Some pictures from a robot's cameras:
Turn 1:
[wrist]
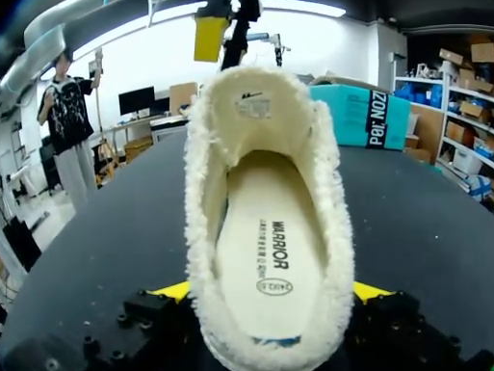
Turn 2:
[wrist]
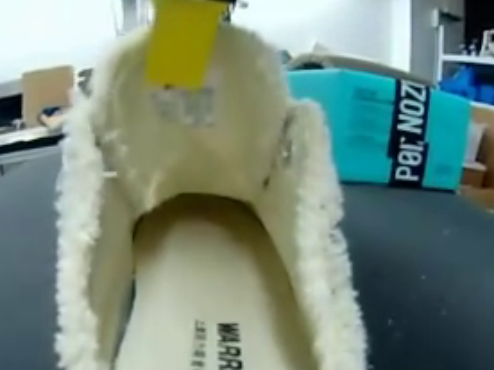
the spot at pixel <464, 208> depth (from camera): 17.3 inches
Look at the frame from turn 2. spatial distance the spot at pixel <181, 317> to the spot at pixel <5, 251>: 8.2 inches
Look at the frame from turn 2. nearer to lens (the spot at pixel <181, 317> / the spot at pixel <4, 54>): the spot at pixel <181, 317>
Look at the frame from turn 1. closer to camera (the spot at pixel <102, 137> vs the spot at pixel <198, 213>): the spot at pixel <198, 213>
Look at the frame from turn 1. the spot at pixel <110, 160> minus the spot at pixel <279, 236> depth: 81.0 inches
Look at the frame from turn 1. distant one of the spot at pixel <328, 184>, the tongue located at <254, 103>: the tongue located at <254, 103>
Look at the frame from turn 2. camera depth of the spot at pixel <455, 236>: 12.8 inches
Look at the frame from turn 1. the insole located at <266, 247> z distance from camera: 4.3 inches
